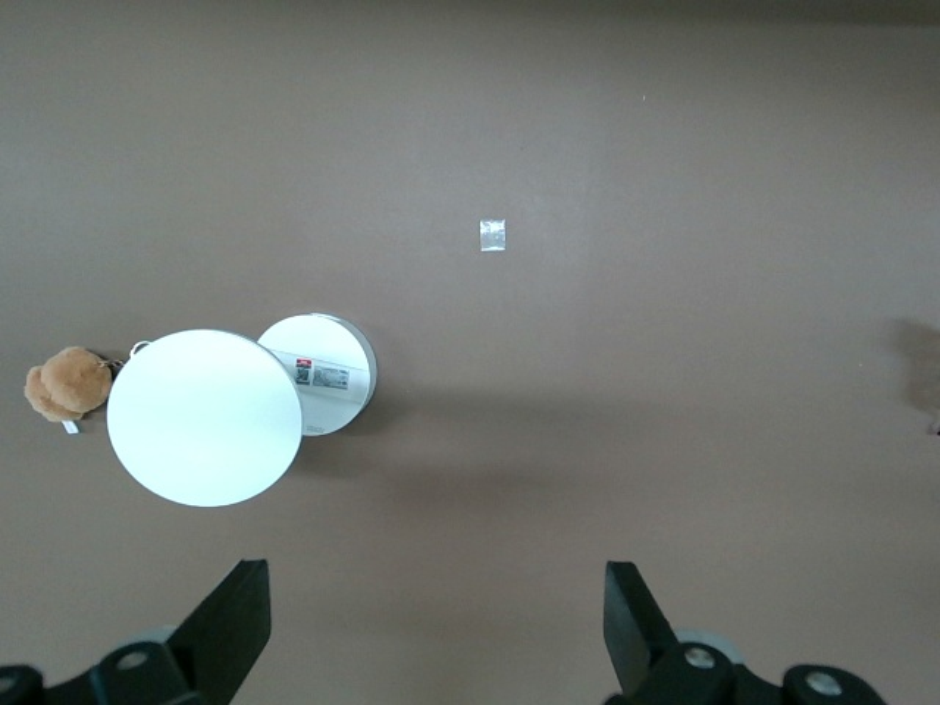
The white stand seen at (325, 353) is positioned to the gripper's left.
In the wrist view, the vertical jog that puts the tool tip in line with the white stand seen at (325, 353) is 3.4 centimeters up.
Judging by eye, the white stand seen at (325, 353) is 54.2 centimeters from the camera.
